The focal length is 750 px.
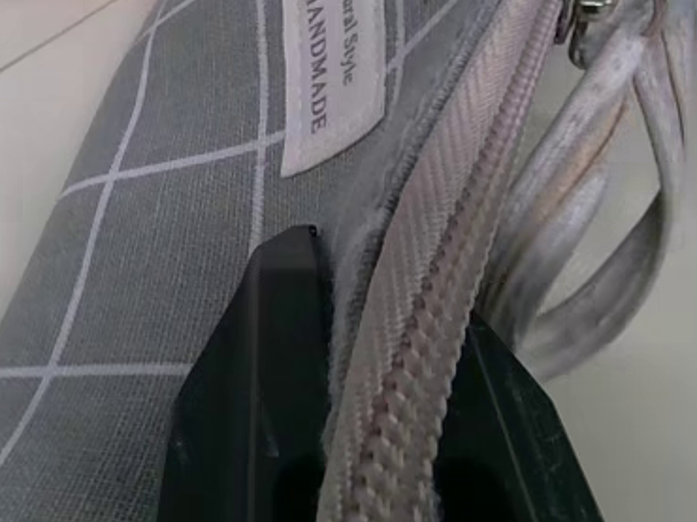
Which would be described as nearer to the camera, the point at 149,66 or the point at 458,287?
the point at 458,287

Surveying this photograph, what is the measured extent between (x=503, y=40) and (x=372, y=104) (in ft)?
0.094

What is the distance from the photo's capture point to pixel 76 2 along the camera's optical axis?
22.9cm

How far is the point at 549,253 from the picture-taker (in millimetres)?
101

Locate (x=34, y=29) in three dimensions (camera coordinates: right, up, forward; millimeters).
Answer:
(-99, 74, 222)

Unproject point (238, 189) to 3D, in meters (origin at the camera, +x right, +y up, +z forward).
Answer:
(-0.017, 0.011, 0.114)

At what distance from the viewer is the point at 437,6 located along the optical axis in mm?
96

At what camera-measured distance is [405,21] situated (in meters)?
0.101

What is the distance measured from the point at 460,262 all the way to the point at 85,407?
64mm

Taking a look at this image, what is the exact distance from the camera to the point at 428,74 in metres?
0.082

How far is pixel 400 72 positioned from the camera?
0.320ft

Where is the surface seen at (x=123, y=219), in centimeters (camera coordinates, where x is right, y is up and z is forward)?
(-3.9, 0.7, 12.5)

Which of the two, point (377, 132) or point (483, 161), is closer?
point (483, 161)

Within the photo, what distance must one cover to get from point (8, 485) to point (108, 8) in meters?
0.168

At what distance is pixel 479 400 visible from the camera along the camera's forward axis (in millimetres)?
65

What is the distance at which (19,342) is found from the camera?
12.3cm

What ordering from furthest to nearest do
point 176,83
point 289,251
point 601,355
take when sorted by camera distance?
point 176,83 → point 601,355 → point 289,251

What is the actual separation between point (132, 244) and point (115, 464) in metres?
0.039

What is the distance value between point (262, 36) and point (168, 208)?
0.034 m

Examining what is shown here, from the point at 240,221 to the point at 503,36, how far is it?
5.0cm

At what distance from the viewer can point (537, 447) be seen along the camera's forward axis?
0.212ft

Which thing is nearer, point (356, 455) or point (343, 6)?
point (356, 455)

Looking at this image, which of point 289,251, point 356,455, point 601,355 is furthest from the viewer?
point 601,355
